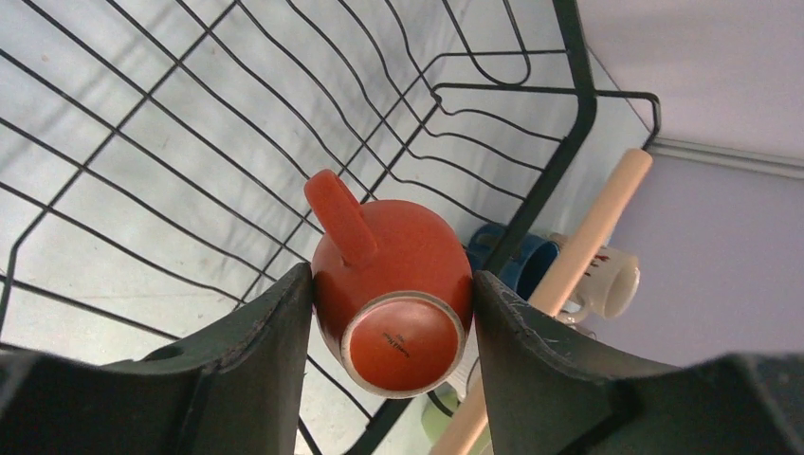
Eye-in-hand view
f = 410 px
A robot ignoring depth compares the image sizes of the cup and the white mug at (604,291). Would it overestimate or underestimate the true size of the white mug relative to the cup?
underestimate
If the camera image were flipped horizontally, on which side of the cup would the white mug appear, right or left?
left
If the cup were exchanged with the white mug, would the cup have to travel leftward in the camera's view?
no
